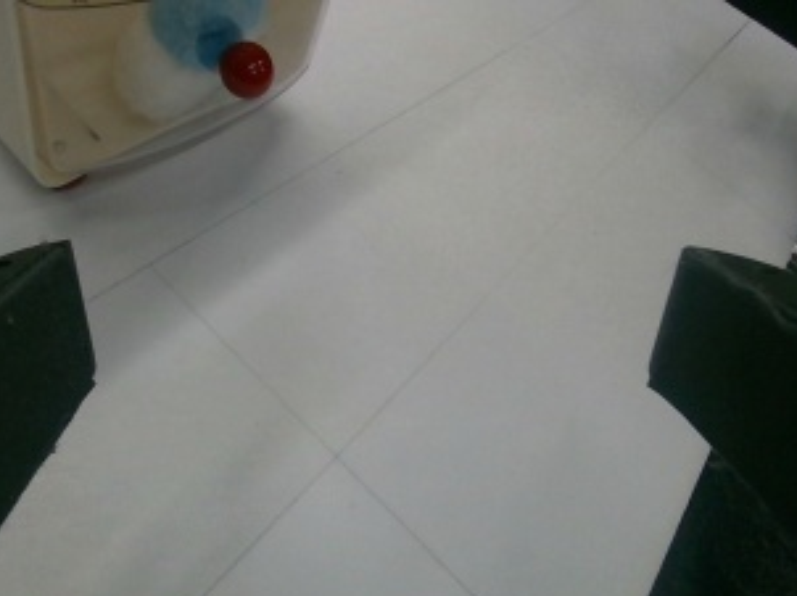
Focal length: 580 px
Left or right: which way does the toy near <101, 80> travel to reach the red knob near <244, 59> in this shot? Right
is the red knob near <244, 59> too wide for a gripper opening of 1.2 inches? No
